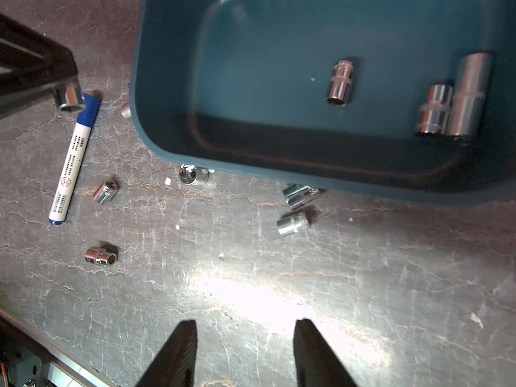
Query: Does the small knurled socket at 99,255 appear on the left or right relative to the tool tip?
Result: Confirmed: left.
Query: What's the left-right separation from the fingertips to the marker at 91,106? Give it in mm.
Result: Just about 167 mm left.
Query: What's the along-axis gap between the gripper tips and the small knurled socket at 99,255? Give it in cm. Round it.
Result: Something like 14 cm.
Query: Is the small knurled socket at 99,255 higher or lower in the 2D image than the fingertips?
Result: The small knurled socket at 99,255 is higher in the 2D image.
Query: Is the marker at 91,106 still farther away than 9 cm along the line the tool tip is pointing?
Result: Yes.
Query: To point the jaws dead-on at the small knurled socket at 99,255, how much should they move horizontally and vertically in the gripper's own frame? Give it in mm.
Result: The gripper should go 151 mm left and 83 mm down.
